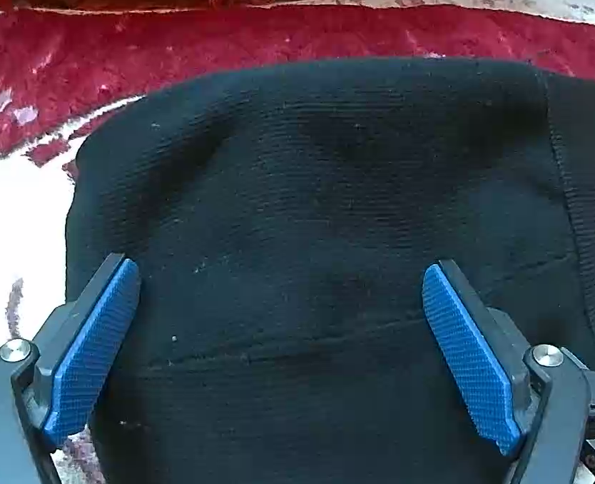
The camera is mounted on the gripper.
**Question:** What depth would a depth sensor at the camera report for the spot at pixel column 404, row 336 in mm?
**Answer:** 110

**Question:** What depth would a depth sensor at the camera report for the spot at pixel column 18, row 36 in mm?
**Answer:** 210

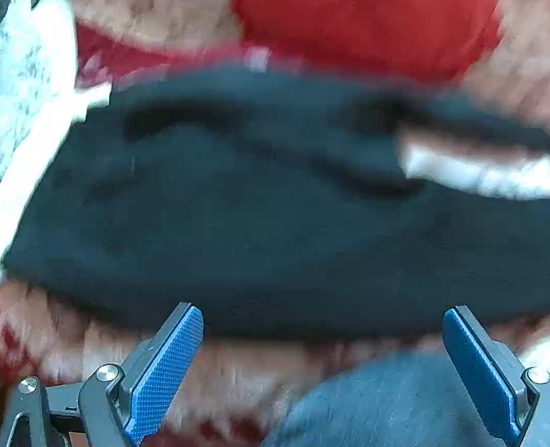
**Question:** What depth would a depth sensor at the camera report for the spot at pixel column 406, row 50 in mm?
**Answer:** 379

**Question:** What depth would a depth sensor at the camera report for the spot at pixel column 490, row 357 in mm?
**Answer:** 70

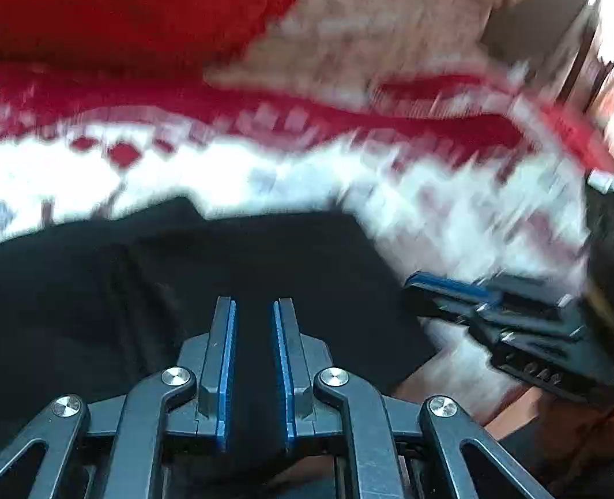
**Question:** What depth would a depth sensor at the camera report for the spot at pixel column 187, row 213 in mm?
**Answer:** 181

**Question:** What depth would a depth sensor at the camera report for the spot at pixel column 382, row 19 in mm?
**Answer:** 566

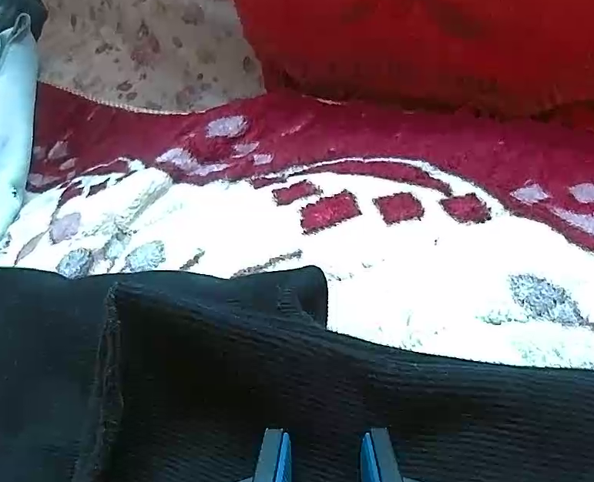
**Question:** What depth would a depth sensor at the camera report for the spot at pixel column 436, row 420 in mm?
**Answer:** 112

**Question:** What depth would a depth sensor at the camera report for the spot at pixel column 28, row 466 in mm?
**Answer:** 142

